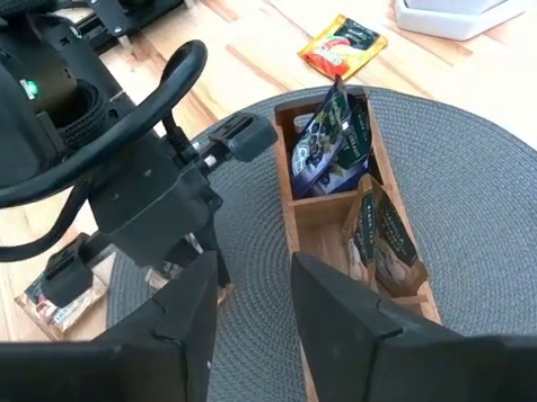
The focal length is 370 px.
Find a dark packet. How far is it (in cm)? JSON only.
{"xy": [322, 140], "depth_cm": 26.0}
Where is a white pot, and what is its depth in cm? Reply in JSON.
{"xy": [452, 26], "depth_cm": 34.9}
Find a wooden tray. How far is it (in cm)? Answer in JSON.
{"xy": [314, 215], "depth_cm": 27.2}
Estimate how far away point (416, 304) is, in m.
0.209
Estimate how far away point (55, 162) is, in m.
0.147
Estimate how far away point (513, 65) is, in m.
0.327
